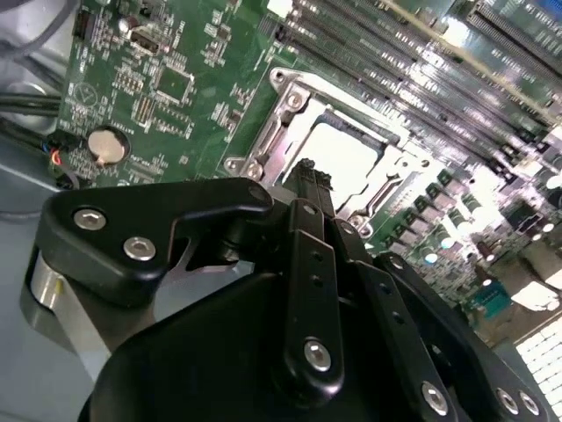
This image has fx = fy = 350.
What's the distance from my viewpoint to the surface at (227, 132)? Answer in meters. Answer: 0.19 m
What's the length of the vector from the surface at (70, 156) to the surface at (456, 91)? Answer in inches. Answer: 8 in
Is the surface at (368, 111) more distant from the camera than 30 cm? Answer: No
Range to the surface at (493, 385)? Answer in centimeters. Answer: 8 cm
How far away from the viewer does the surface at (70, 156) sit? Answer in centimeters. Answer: 20 cm
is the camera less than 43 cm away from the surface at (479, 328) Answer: Yes
